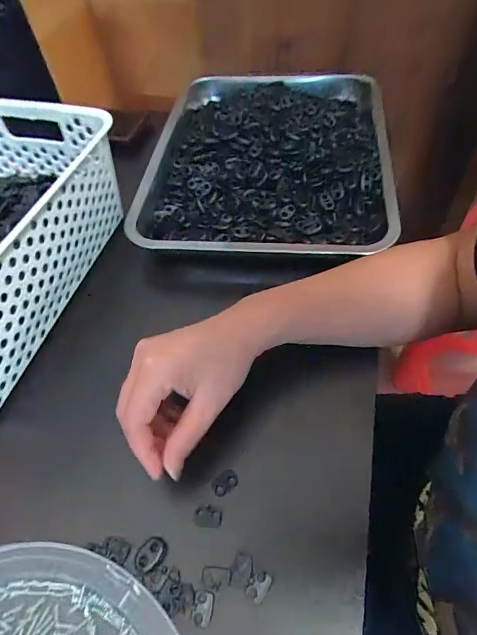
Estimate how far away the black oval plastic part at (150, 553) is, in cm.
26.6
